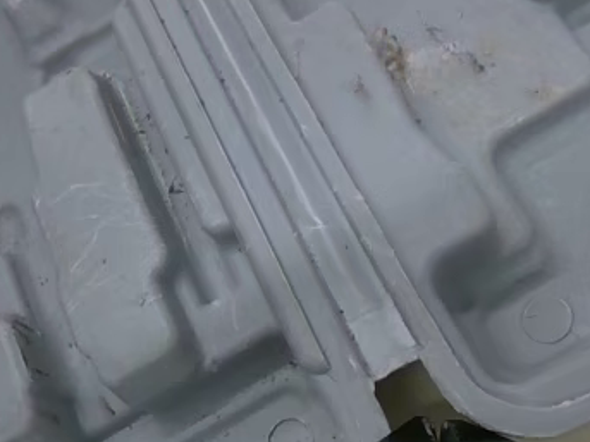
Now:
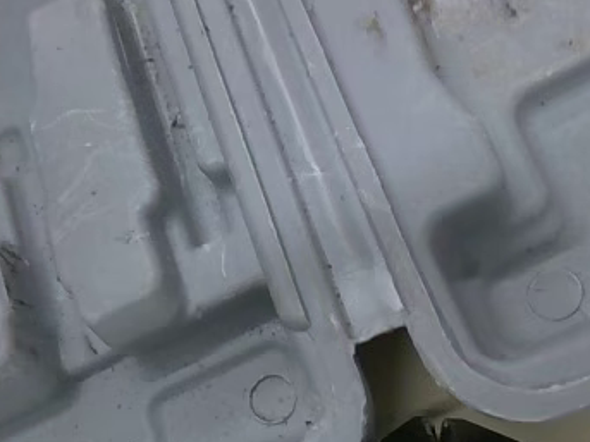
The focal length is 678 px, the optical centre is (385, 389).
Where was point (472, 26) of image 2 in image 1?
[445, 82]
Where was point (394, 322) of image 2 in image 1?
[409, 357]
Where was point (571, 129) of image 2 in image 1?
[546, 168]
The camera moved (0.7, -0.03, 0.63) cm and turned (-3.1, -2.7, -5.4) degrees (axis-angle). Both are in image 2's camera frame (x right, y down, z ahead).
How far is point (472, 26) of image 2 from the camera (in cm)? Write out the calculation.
Same point in image 1: (445, 82)
Lens distortion: small
Corrected for the turn = (445, 82) rotated by (3.1, 2.7, 5.4) degrees = (511, 43)
Parallax in x = 511 - 472 = 39 px
Pixels from centre = 511 - 385 = 126 px
Depth = (focal length * move right - pixels from centre * move ahead) / parallax = (678 * 0.7 - 126 * 0.63) / 39 = (474.6 - 79.38) / 39 = 395.22 / 39 = 10.1 cm
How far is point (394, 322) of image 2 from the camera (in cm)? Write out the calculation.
Same point in image 1: (409, 357)
Lens distortion: small
Corrected for the turn = (409, 357) rotated by (3.1, 2.7, 5.4) degrees = (446, 324)
Parallax in x = 446 - 394 = 52 px
Pixels from centre = 446 - 385 = 61 px
Depth = (focal length * move right - pixels from centre * move ahead) / parallax = (678 * 0.7 - 61 * 0.63) / 52 = (474.6 - 38.43) / 52 = 436.17 / 52 = 8.4 cm
